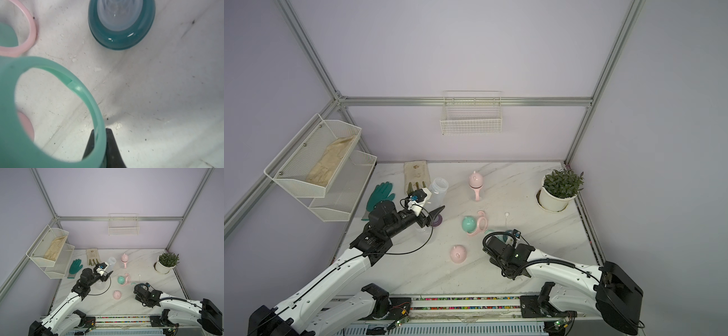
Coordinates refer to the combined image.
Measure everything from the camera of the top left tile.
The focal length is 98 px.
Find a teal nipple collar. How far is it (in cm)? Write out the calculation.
Pixel: (121, 43)
Opposite edges: (88, 21), (153, 21)
Apparent span = 153 - 88 = 65 px
Actual span ≈ 6.5 cm
Distance from the camera = focal length × actual span / apparent span = 98 × 6.5 / 65 = 9.8 cm
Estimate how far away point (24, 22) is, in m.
0.152
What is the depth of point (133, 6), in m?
0.087
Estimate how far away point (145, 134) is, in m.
0.117
